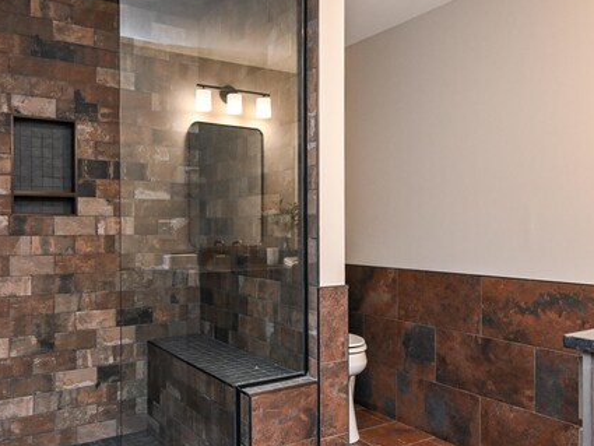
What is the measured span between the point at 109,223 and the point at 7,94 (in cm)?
86

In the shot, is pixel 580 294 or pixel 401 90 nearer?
pixel 580 294

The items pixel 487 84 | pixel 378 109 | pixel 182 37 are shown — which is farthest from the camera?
pixel 378 109

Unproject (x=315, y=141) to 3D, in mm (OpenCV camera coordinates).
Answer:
(81, -360, 2520)

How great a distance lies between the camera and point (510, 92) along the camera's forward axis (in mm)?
2981

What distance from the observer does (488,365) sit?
9.99 ft

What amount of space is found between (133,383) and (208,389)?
13.3 inches

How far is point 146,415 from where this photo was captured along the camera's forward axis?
7.93 feet

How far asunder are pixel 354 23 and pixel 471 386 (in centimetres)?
236

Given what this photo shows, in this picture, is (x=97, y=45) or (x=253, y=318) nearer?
(x=253, y=318)

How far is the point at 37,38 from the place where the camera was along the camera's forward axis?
3.13 m

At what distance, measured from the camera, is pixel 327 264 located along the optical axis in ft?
8.28

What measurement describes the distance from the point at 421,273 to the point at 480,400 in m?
0.81

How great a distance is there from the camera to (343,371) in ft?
8.35

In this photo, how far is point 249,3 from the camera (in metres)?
2.53

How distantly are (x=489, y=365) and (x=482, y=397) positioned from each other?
7.4 inches

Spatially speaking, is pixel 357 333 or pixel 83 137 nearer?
pixel 83 137

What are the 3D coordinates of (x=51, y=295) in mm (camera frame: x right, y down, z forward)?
(-1365, 404, 3160)

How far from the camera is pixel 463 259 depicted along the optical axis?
3.22m

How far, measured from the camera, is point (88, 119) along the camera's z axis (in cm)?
327

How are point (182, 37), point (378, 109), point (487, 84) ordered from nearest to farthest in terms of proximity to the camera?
point (182, 37) → point (487, 84) → point (378, 109)

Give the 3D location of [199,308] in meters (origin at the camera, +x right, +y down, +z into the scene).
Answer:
(-0.43, 0.38, 2.52)

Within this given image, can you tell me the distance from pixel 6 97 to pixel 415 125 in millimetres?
2344
